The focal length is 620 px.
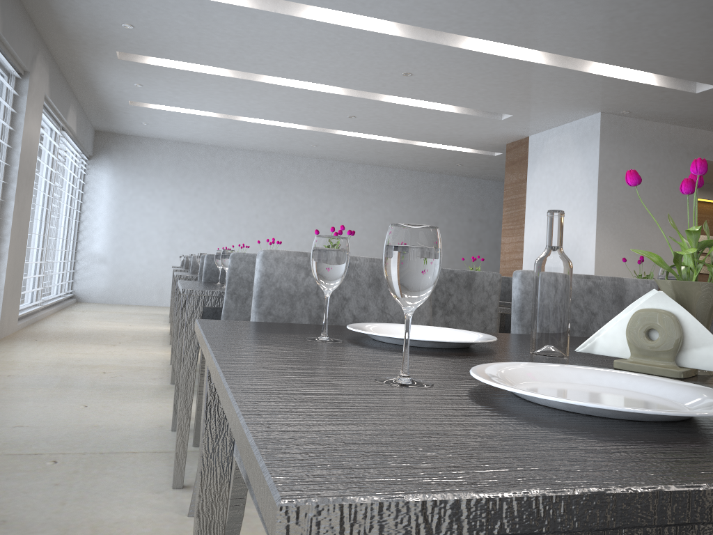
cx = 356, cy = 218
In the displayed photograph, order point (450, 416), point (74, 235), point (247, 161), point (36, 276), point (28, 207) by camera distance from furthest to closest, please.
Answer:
point (247, 161) → point (74, 235) → point (36, 276) → point (28, 207) → point (450, 416)

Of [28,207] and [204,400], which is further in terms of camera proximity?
[28,207]

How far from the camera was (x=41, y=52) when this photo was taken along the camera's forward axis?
17.2 ft

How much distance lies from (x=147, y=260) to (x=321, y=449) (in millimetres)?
9354

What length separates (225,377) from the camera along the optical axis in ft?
1.66

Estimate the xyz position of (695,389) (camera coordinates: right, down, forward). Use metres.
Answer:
(0.30, 0.15, 0.54)

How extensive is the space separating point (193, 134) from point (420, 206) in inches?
155

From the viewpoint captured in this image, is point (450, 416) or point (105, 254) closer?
point (450, 416)

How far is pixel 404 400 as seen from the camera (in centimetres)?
47

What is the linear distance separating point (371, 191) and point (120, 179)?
391 centimetres

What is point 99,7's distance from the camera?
14.7 ft

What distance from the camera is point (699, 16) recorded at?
3919mm

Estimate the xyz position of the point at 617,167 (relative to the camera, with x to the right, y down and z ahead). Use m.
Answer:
(2.64, -0.52, 6.22)

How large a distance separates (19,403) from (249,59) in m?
3.43

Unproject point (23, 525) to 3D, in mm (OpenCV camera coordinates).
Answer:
(-877, 807, 1621)

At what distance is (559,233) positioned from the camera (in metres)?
0.85

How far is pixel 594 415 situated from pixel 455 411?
11 cm

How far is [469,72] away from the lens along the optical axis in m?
5.30

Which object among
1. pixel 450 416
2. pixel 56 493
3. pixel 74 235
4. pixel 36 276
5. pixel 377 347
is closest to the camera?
pixel 450 416

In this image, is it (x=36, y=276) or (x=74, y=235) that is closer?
(x=36, y=276)

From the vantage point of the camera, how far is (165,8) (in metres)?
4.40

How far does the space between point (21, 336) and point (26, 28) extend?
96.5 inches

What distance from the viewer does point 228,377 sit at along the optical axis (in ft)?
1.67
